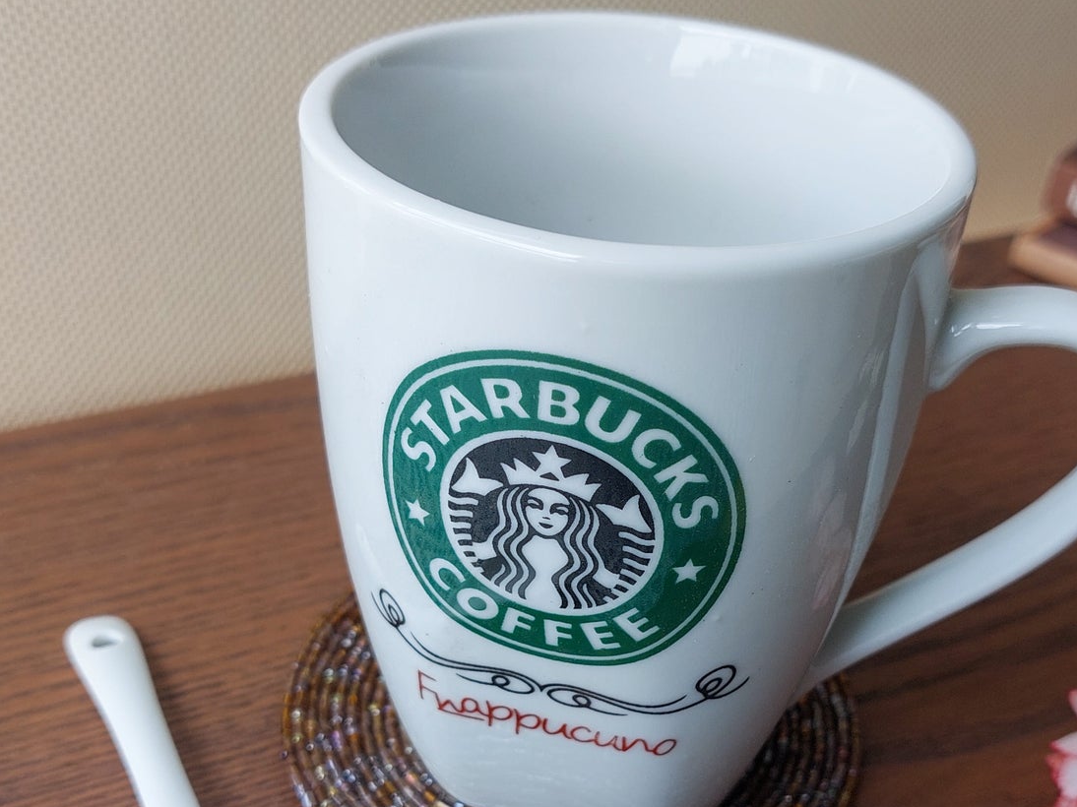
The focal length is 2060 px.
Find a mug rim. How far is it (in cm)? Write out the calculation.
Location: (630, 252)
Endpoints: (299, 122), (967, 199)
Size in pixels = sqrt((967 - 299)**2 + (199 - 122)**2) = 672 px
Physical size ~ 9.0 cm
Distance from the camera = focal length * physical size / size in pixels = 2060 * 9.0 / 672 = 27.6 cm
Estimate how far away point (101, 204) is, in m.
0.447
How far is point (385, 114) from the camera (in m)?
0.322
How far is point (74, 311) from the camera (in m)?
0.460
